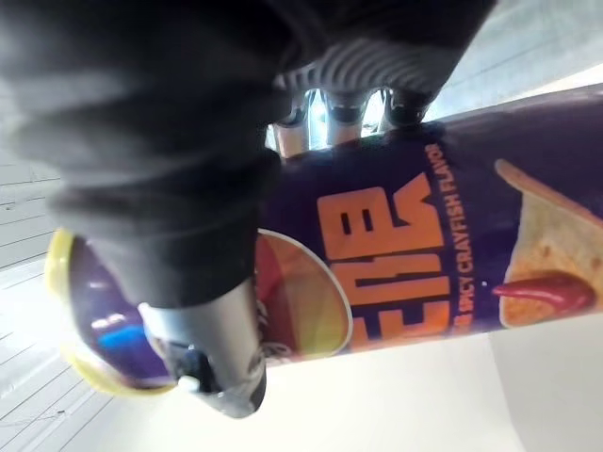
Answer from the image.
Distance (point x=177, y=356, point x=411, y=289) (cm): 6.7
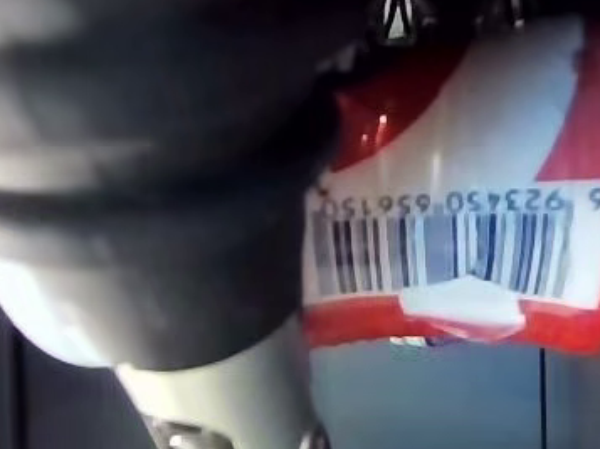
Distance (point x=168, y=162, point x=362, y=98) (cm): 4.4
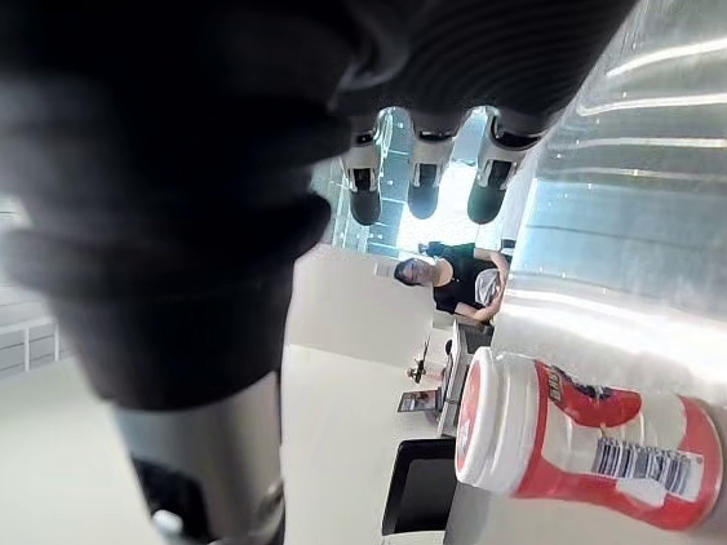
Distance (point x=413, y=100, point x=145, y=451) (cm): 8.8
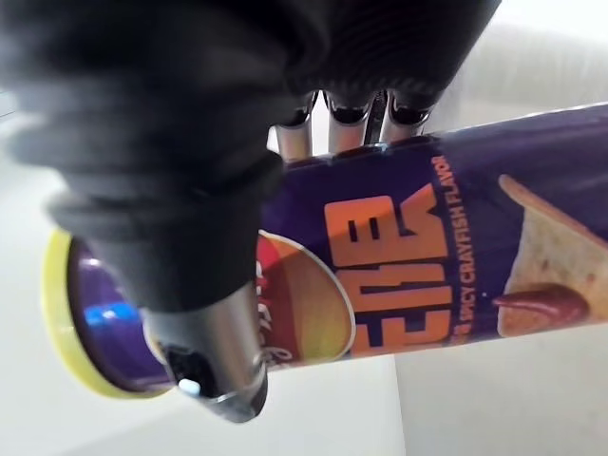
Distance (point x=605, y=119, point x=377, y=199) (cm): 7.5
